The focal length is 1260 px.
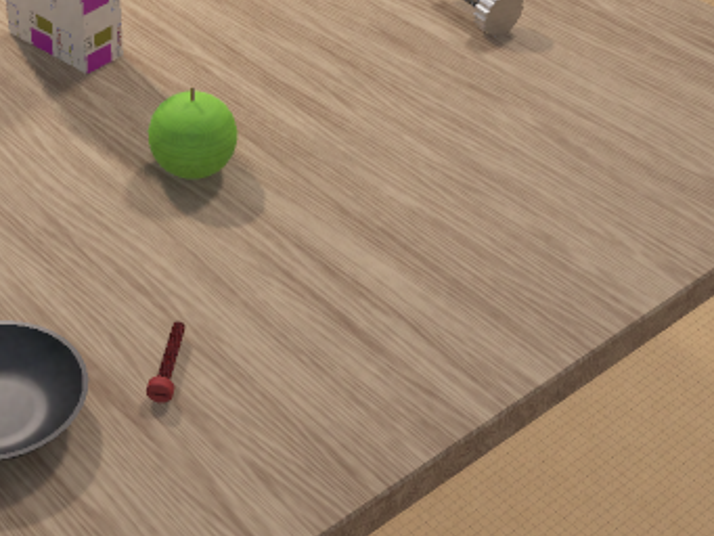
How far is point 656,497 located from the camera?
1.683m

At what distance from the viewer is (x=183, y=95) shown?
83.3cm

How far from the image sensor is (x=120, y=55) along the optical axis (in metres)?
0.964

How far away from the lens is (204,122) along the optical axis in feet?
2.684

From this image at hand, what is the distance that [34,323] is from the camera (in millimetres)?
735

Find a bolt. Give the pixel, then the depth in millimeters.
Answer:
(491,7), 997 millimeters

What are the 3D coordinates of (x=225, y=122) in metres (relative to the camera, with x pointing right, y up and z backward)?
(-0.087, 0.096, -0.828)

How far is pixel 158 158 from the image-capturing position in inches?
32.79

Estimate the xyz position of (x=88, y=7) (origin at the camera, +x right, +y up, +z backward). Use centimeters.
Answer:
(-19.6, 19.2, -91.1)

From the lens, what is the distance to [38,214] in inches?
32.00

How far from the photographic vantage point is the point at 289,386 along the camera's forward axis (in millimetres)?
714
